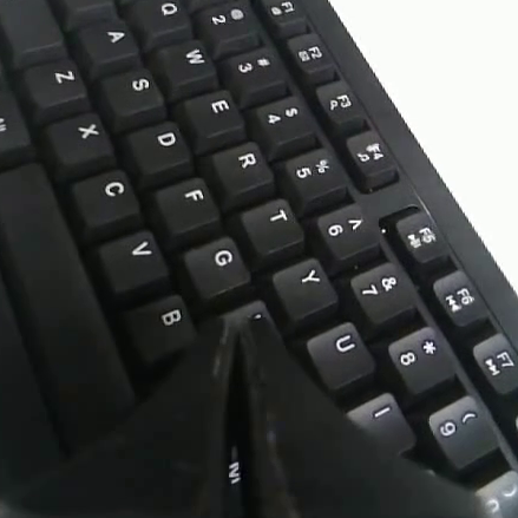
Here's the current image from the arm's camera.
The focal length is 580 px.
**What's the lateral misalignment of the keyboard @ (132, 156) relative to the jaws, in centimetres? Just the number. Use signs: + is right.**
-2.7

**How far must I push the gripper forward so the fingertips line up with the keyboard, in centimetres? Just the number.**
5.5

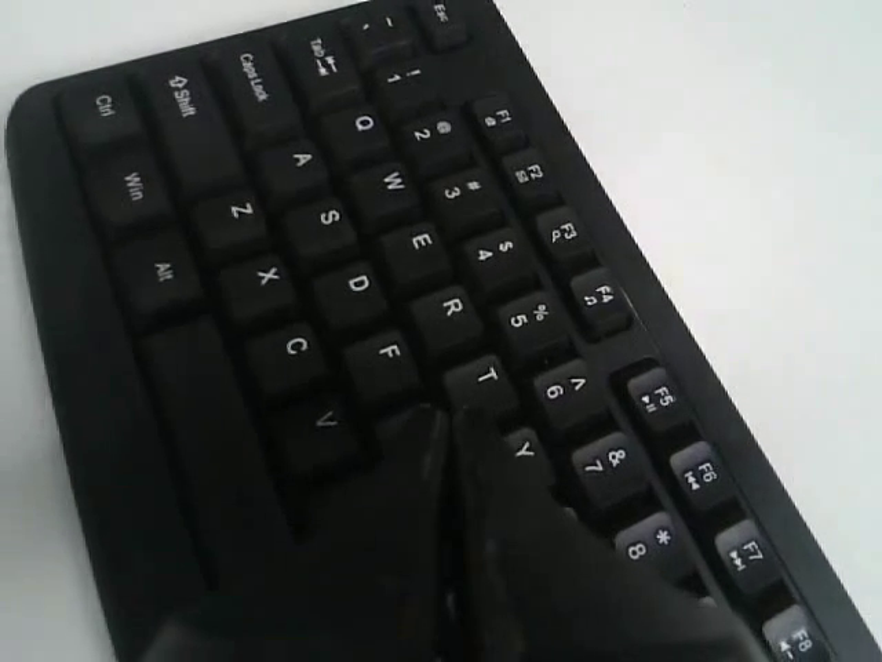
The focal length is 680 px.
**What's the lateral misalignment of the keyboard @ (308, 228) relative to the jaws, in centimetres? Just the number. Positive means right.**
-3.3

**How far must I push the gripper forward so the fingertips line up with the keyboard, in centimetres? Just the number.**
6.2

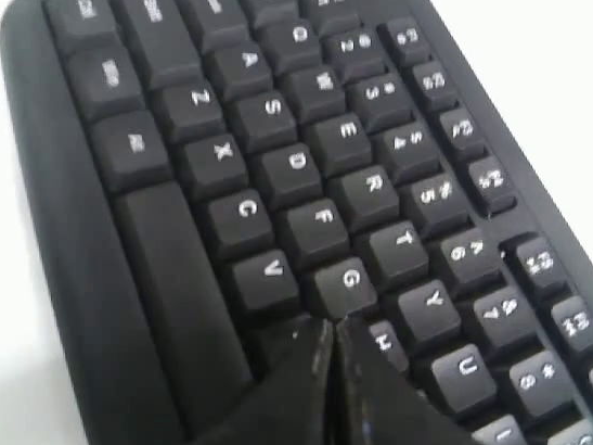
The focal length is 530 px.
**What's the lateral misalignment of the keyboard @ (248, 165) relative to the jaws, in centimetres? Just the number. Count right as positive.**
-2.3

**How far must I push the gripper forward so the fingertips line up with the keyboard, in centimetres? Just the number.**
5.1

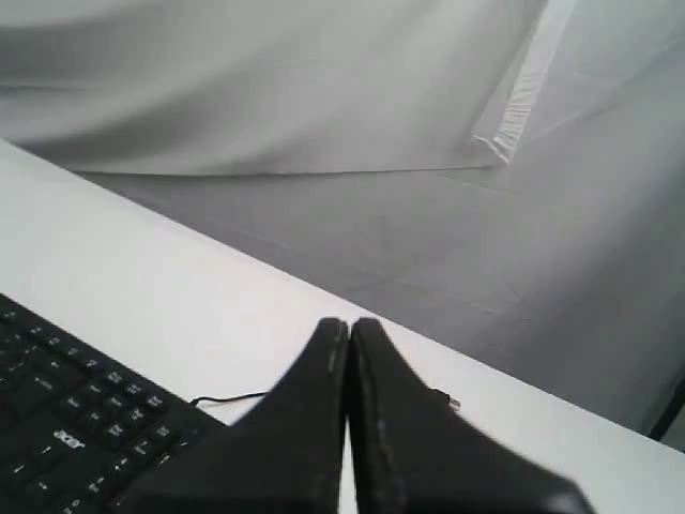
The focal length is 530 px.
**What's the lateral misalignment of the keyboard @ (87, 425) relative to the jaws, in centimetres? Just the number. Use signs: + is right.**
-17.0

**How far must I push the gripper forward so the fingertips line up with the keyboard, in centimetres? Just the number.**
19.1

